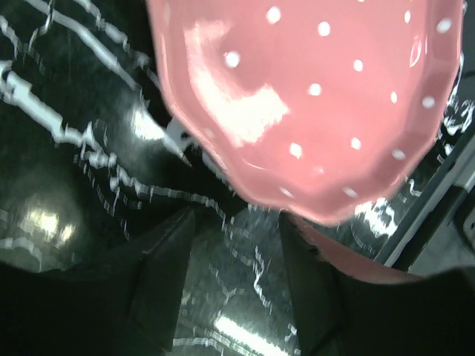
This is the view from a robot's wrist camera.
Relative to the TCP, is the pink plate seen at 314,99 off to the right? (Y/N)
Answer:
Y.
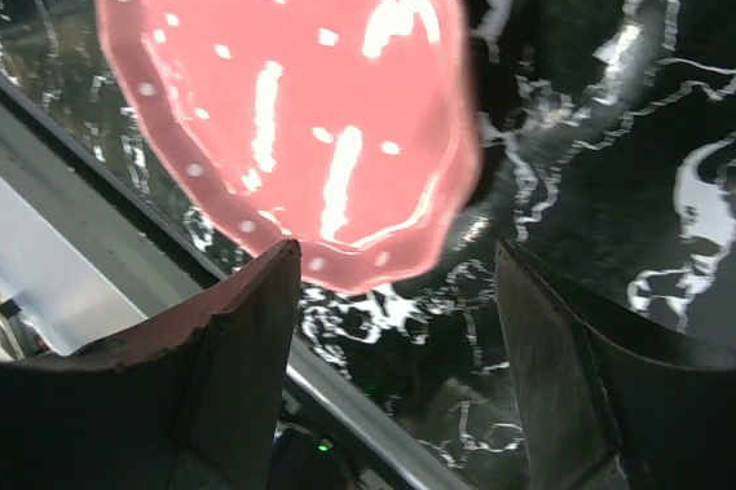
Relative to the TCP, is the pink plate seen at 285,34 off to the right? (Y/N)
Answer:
N.
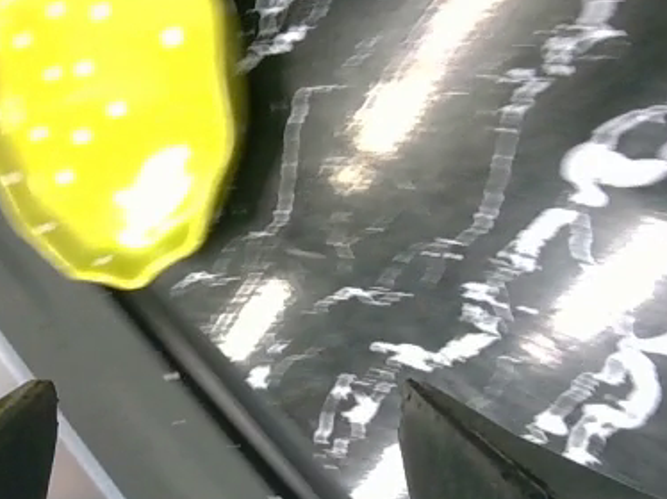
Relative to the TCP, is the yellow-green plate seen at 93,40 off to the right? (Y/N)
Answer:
N.
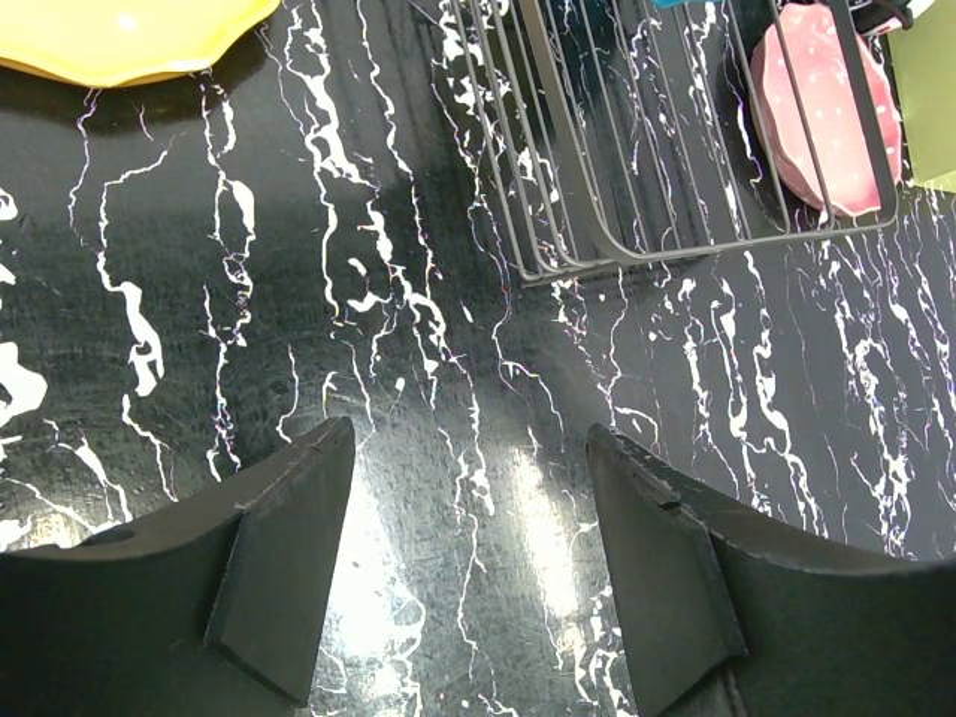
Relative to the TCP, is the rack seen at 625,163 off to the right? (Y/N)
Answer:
Y.
